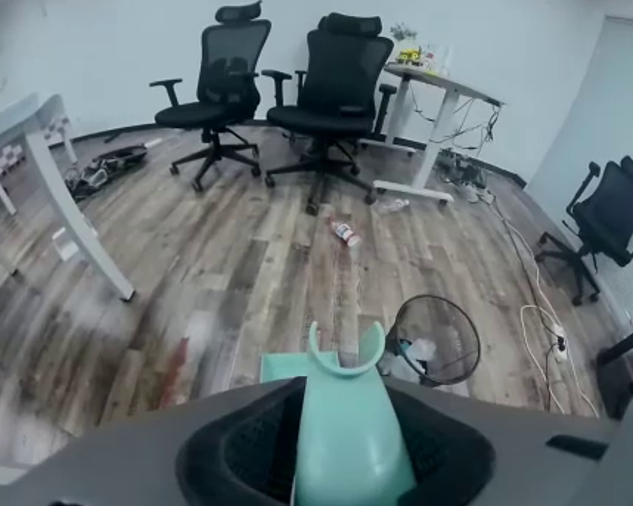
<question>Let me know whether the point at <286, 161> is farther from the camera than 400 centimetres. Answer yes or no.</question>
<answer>no</answer>
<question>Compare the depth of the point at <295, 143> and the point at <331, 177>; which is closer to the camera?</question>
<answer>point at <331, 177></answer>
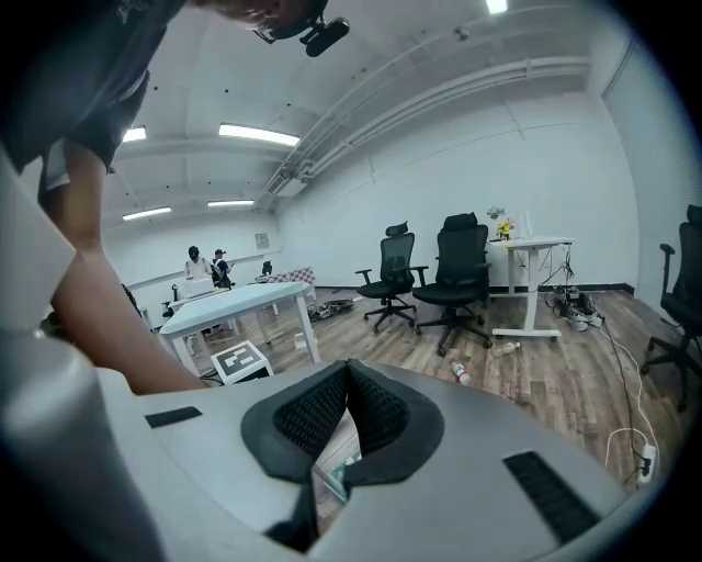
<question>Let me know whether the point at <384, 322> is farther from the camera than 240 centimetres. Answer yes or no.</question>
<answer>no</answer>
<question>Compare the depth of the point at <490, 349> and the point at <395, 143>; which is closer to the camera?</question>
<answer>point at <490, 349></answer>
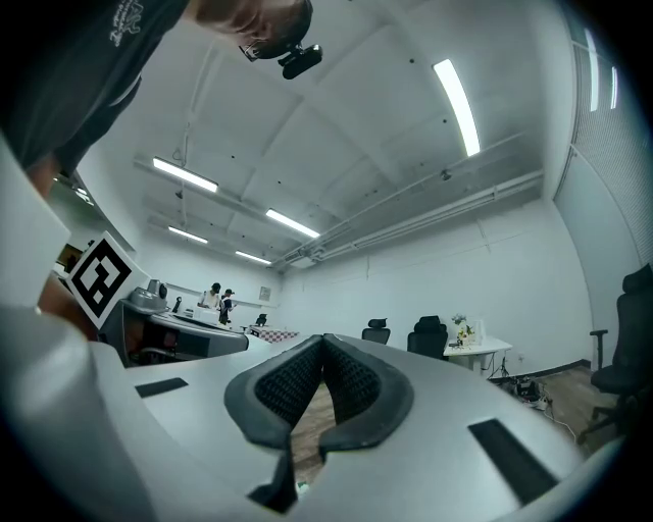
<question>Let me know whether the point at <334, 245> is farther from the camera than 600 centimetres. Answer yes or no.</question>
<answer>no</answer>
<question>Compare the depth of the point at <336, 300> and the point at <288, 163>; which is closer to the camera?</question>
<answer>point at <288, 163></answer>
